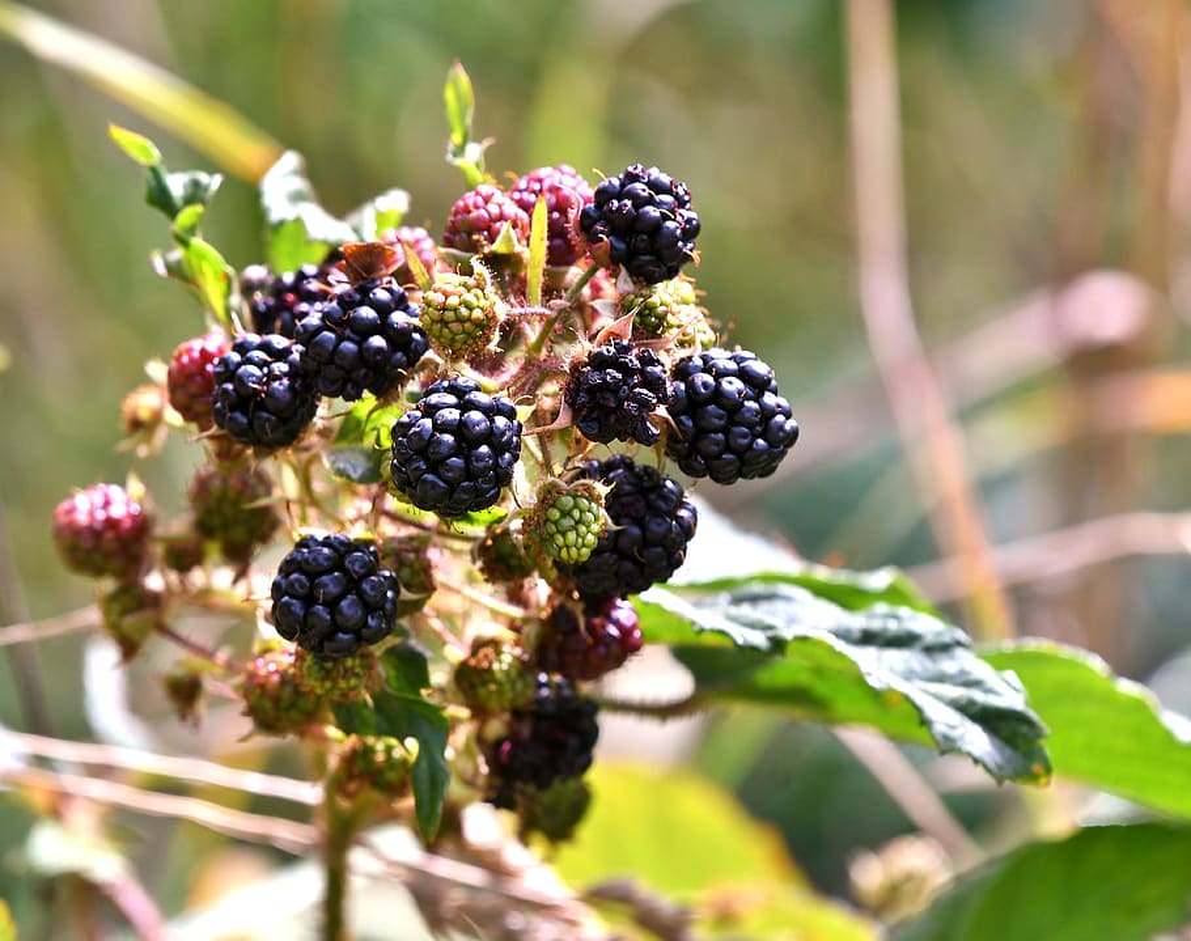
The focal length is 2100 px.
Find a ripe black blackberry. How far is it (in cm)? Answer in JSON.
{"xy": [634, 532], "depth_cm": 28.2}
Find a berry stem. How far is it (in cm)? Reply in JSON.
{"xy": [483, 598], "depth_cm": 30.0}
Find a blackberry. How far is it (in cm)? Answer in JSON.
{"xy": [361, 329], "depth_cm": 27.9}
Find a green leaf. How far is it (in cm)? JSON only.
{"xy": [850, 669], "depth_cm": 32.0}
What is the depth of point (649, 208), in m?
0.28
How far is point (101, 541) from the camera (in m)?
0.32
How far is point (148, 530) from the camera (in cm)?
32.3
